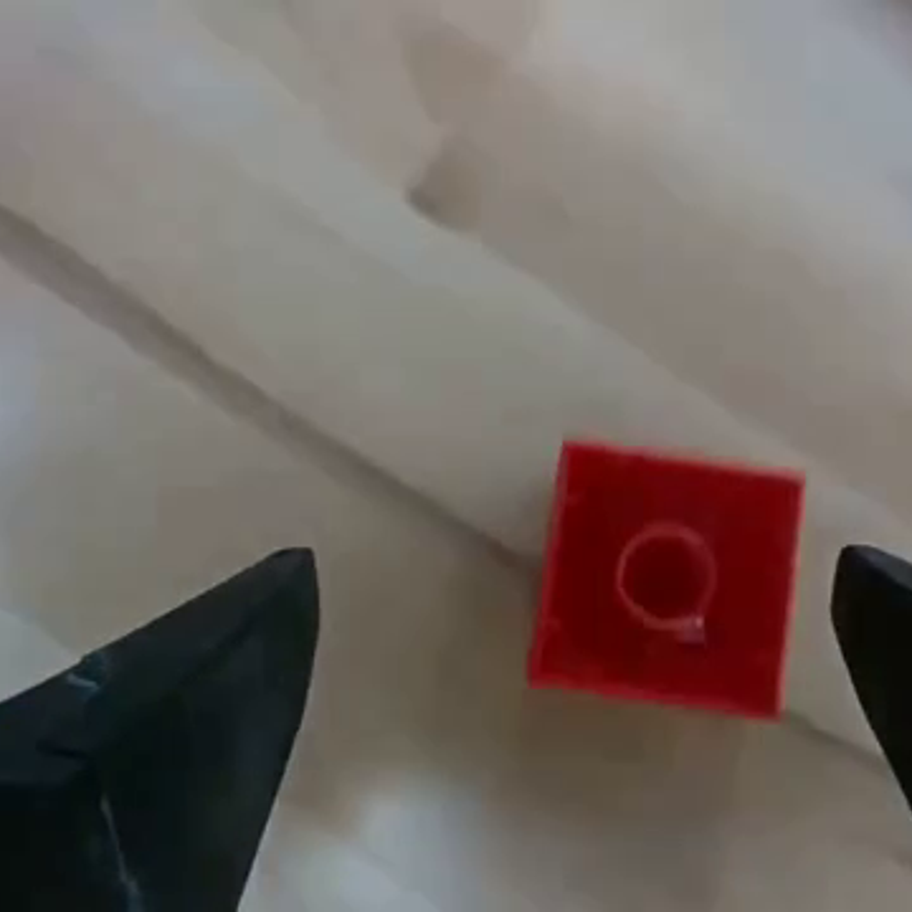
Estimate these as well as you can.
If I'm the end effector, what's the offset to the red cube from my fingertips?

right 1.0 centimetres; up 0.2 centimetres; forward 0.4 centimetres

